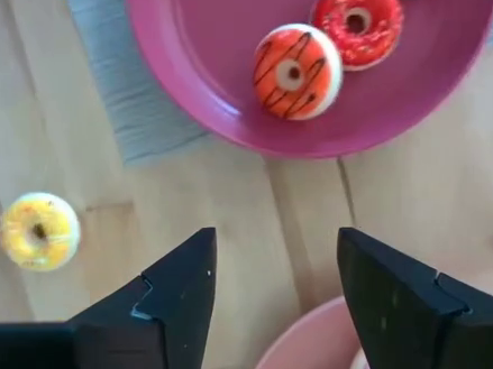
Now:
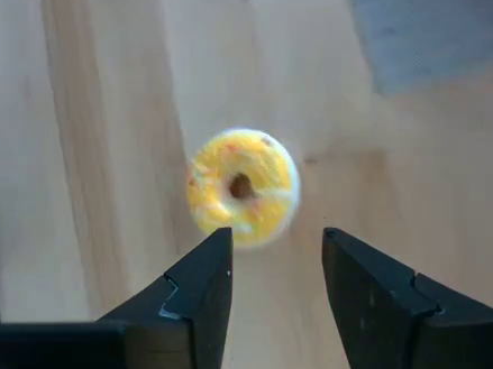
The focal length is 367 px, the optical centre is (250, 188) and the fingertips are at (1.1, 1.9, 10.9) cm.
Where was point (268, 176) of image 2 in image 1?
[55, 226]
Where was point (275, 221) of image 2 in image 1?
[62, 254]
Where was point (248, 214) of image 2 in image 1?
[43, 252]
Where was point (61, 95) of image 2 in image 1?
out of view
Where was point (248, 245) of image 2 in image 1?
[44, 270]
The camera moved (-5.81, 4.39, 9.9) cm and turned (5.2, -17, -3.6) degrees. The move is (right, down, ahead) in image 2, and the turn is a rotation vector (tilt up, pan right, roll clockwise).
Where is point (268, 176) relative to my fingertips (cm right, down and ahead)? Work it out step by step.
Same point in image 1: (55, 226)
Lens distortion: small
With the camera's turn undone = (55, 226) rotated by (-5.2, 17, 3.6) degrees = (175, 247)
Parallax in x = 175 − 268 = -93 px
Pixels from centre = 175 − 250 = -75 px
Depth = (focal length × move right − pixels from centre × move ahead) ÷ parallax = (367 × (-5.81) − (-75) × 9.9) ÷ (-93) = (-2132.27 − (-742.5)) ÷ (-93) = -1389.77 ÷ (-93) = 14.9 cm
Right of the camera = (x − centre x) × depth ÷ focal length = (268 − 250) × 14.9 ÷ 367 = 0.7 cm
Down from the camera = (y − centre y) × depth ÷ focal length = (176 − 188) × 14.9 ÷ 367 = -0.5 cm
Offset = (right, down, depth) − fingertips = (0.7, -0.5, 14.9) − (1.1, 1.9, 10.9) = (-0.4, -2.4, 4.0) cm
Between the fingers? no
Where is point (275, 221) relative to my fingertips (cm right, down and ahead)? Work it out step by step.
Same point in image 1: (62, 254)
Lens distortion: small
With the camera's turn undone = (62, 254) rotated by (-5.2, 17, 3.6) degrees = (178, 273)
Parallax in x = 178 − 275 = -97 px
Pixels from centre = 178 − 250 = -72 px
Depth = (focal length × move right − pixels from centre × move ahead) ÷ parallax = (367 × (-5.81) − (-72) × 9.9) ÷ (-97) = (-2132.27 − (-712.8)) ÷ (-97) = -1419.47 ÷ (-97) = 14.6 cm
Right of the camera = (x − centre x) × depth ÷ focal length = (275 − 250) × 14.6 ÷ 367 = 1.0 cm
Down from the camera = (y − centre y) × depth ÷ focal length = (221 − 188) × 14.6 ÷ 367 = 1.3 cm
Offset = (right, down, depth) − fingertips = (1.0, 1.3, 14.6) − (1.1, 1.9, 10.9) = (-0.1, -0.6, 3.7) cm
Between the fingers? no
